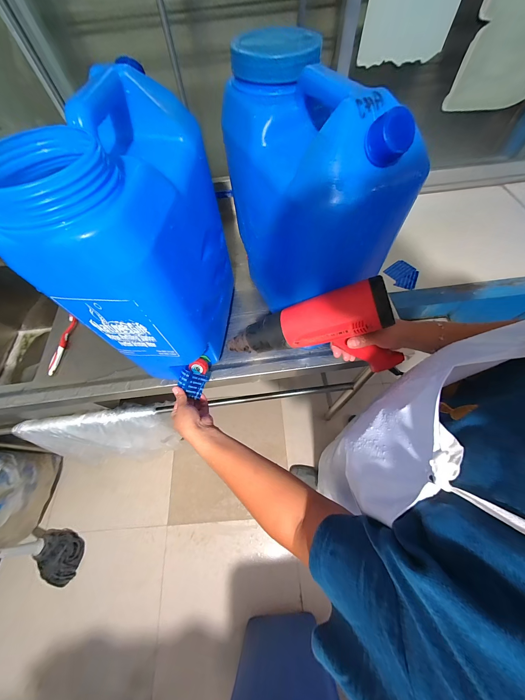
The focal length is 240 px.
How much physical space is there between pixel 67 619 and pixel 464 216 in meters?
2.206

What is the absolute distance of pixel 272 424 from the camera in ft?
4.594

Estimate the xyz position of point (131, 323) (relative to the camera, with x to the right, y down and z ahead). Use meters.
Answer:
(-0.177, -0.037, 0.328)

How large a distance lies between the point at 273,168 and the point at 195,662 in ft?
4.824

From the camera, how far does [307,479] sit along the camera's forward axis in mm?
1164

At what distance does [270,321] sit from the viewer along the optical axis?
38.8 centimetres

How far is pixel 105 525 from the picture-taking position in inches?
47.22

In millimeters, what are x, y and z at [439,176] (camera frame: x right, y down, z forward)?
(605, -598, 823)

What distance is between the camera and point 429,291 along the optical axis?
2.258 ft

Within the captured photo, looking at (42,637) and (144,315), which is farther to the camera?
(42,637)

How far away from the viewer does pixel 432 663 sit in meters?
0.134

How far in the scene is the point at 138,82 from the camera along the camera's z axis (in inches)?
11.71

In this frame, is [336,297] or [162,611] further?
[162,611]

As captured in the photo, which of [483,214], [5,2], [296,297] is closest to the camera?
[296,297]

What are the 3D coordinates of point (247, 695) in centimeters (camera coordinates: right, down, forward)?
(-4.5, 97.6, 70.8)

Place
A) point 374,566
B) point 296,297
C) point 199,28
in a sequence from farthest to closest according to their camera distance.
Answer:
point 199,28, point 296,297, point 374,566

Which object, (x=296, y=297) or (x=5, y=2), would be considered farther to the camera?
(x=5, y=2)

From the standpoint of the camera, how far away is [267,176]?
0.319 m

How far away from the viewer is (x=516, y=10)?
1.667 ft

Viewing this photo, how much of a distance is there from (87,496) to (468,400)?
1.685m

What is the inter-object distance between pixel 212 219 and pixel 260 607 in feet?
4.616

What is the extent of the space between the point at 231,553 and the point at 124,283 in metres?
1.285

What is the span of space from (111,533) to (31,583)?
0.332 meters
